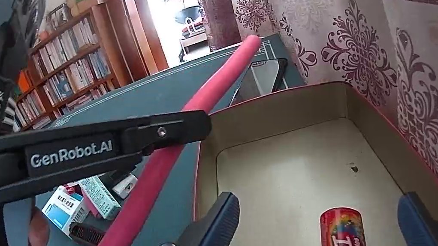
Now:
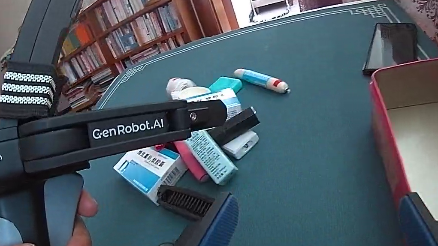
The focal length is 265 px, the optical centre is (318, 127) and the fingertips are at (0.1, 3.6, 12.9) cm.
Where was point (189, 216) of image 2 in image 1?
out of view
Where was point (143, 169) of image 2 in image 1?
[60, 210]
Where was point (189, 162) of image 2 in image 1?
[89, 203]
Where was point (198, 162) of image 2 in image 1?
[92, 202]
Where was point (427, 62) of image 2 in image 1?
[270, 96]
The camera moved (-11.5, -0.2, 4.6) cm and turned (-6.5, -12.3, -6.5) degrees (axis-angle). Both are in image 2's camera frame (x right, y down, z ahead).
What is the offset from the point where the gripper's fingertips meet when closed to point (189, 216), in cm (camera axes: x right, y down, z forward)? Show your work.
Same point in image 1: out of view, so can't triangulate
Depth ≈ 22.7 cm
Right of the camera ≈ -12.6 cm
Down from the camera ≈ 8.7 cm
From the fingertips = (right, down, depth) - fingertips = (-12.6, 8.7, 22.7) - (0.1, 3.6, 12.9) = (-12.7, 5.1, 9.8) cm
Between the fingers? no
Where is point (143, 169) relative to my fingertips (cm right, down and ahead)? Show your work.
Same point in image 1: (60, 210)
Lens distortion: too large to triangulate
Depth ≈ 27.3 cm
Right of the camera ≈ -21.8 cm
Down from the camera ≈ 5.3 cm
From the fingertips = (right, down, depth) - fingertips = (-21.8, 5.3, 27.3) - (0.1, 3.6, 12.9) = (-21.9, 1.7, 14.4) cm
Between the fingers? no
